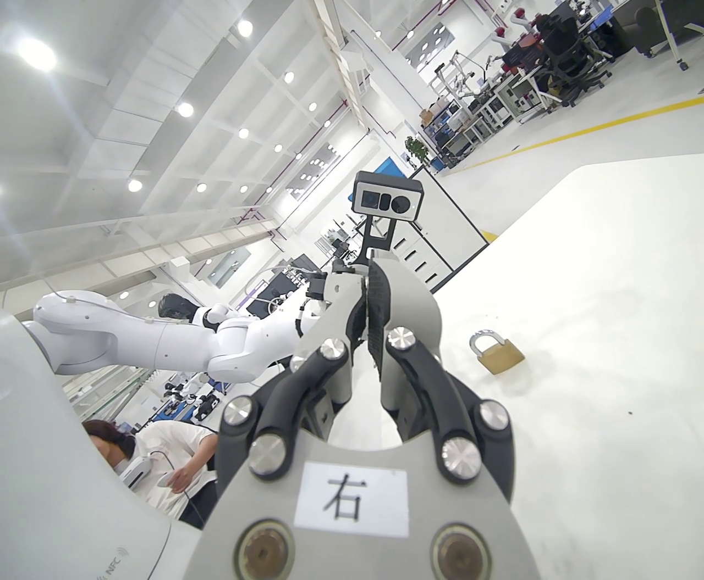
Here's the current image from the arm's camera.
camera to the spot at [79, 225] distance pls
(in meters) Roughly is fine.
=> 3.17 meters
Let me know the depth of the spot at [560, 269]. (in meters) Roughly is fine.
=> 0.36 meters
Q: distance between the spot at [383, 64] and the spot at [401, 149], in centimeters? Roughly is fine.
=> 175 centimeters
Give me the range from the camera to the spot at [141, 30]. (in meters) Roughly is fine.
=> 2.29 meters
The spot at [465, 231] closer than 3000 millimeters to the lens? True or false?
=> true
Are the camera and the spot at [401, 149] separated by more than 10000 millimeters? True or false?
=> false
